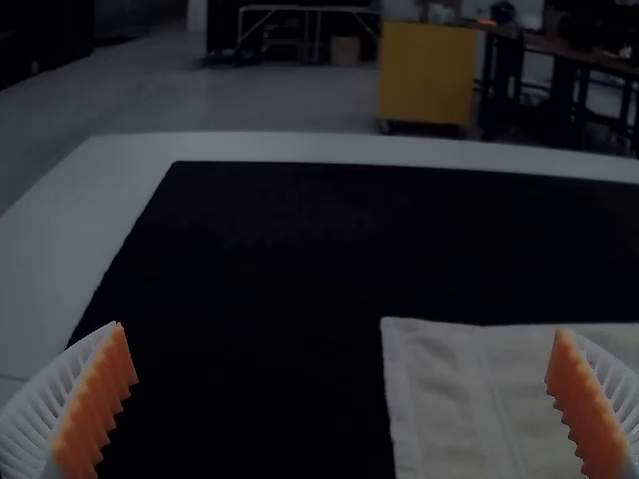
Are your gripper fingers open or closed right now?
Your gripper fingers are open, with a wide gap between them.
Distance of the towel at pixel x=449, y=400 from the lens in inches? Number only.
15.8
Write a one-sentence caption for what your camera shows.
A robot gripper hovers over a dark work surface with a pale cloth on it in a dimly lit workshop.
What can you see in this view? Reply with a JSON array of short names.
["gripper fingers", "off-white cloth", "black mat", "white table", "yellow cabinet", "cardboard box", "workbench", "floor"]
